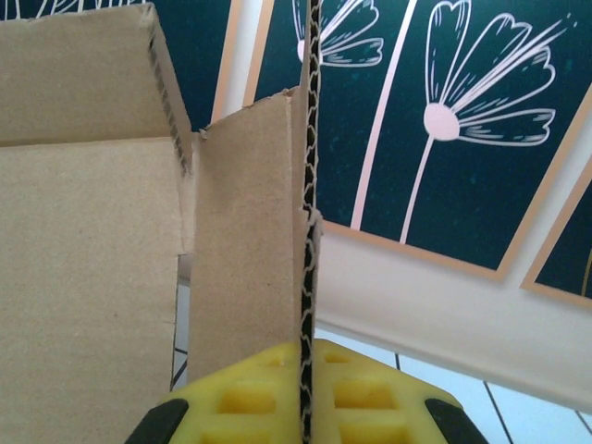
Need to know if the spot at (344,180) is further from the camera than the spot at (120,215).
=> yes
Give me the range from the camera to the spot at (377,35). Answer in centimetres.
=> 35.1 cm
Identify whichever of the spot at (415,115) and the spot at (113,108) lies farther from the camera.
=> the spot at (415,115)
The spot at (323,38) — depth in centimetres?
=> 36.0 cm
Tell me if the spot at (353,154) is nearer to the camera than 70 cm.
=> yes
